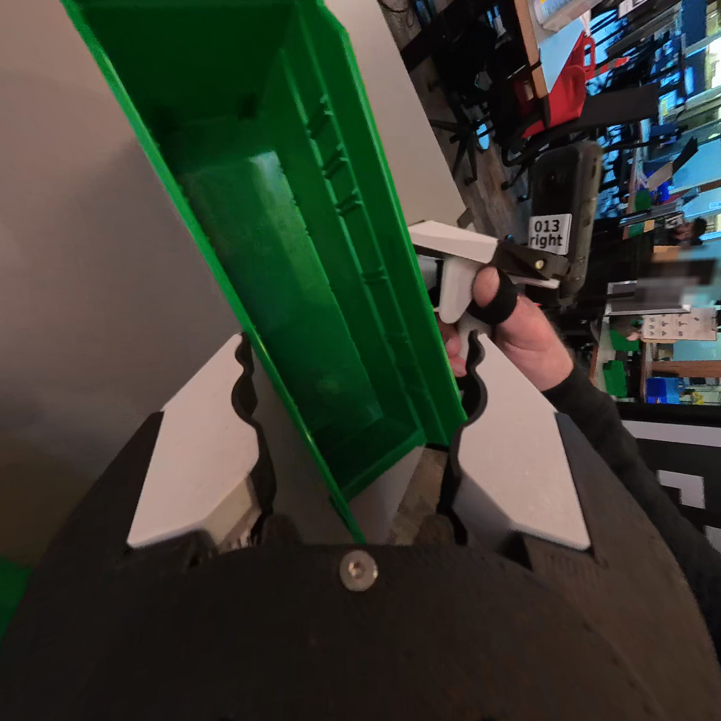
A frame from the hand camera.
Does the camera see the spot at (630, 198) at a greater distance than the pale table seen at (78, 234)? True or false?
true

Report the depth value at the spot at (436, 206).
15.9 in

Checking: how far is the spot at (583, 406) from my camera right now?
9.7 in

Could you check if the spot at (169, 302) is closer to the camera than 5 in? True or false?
false

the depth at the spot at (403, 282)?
7.2 in

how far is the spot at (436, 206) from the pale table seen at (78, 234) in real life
14.8 in

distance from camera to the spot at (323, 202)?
7.8 in

